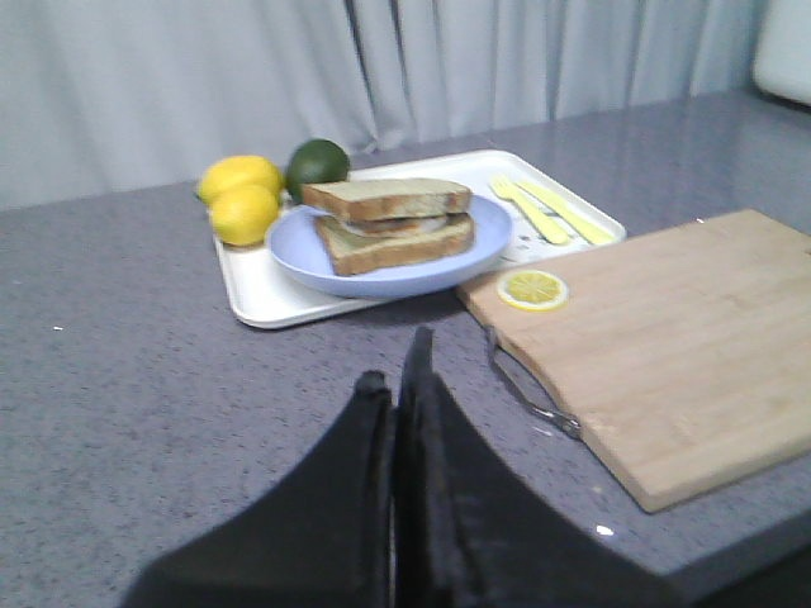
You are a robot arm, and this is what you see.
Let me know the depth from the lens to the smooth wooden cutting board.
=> 45 cm
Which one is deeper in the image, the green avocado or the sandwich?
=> the green avocado
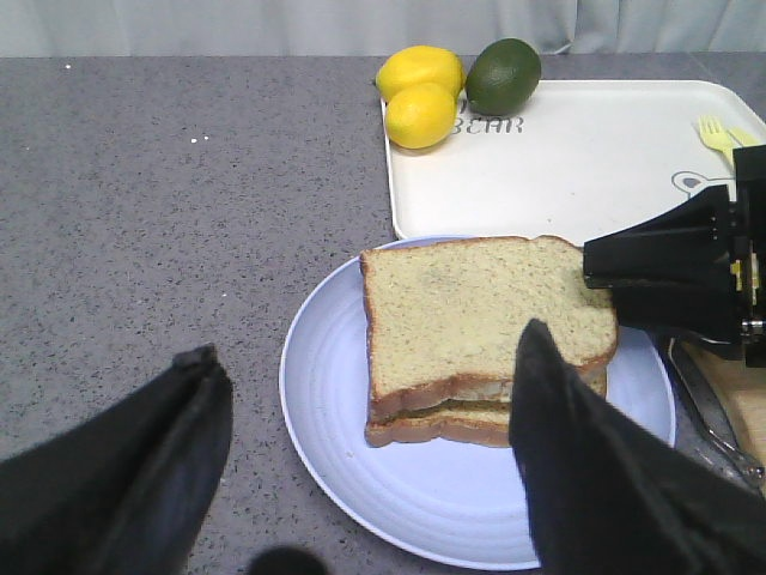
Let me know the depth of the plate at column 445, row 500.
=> 31 cm
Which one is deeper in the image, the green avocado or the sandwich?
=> the green avocado
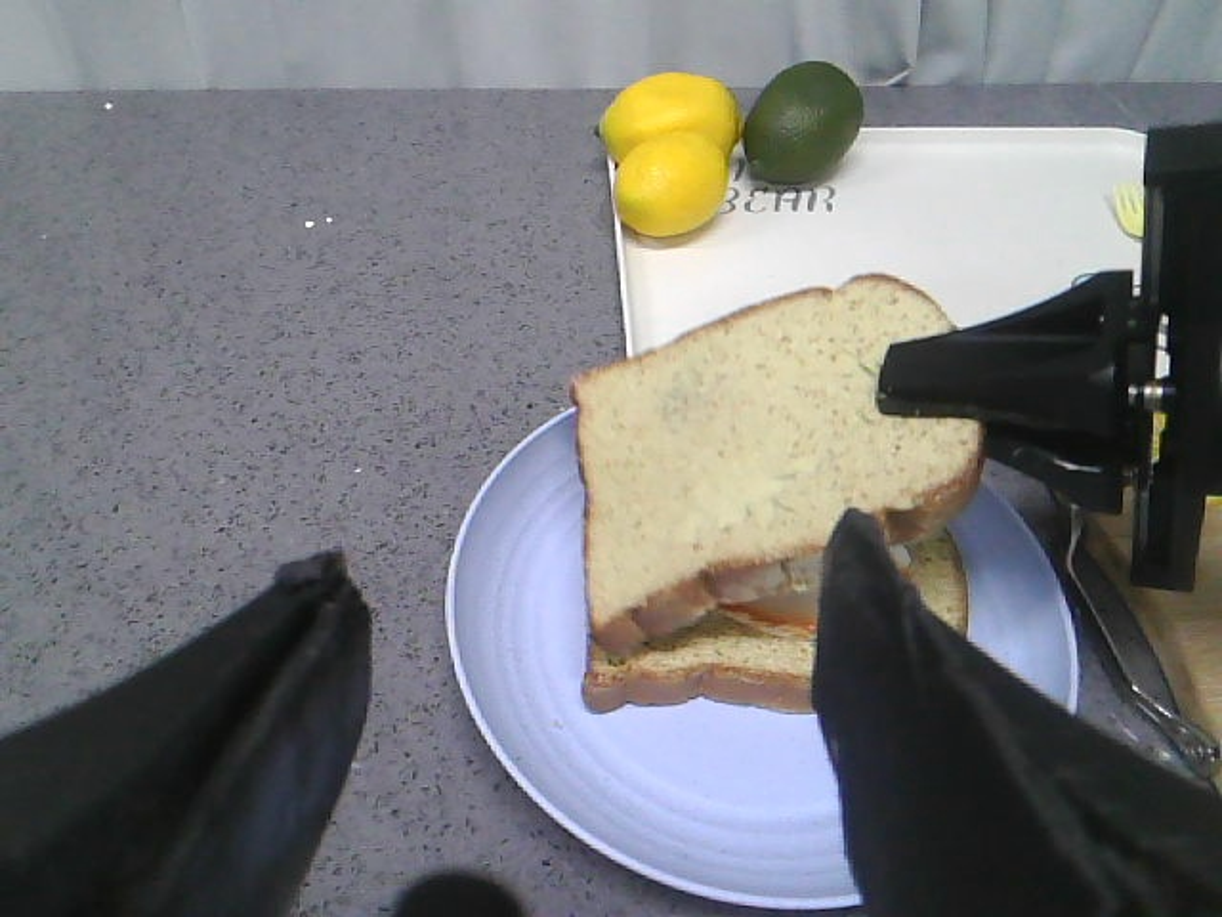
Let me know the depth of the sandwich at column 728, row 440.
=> 32 cm
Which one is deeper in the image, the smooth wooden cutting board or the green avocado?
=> the green avocado
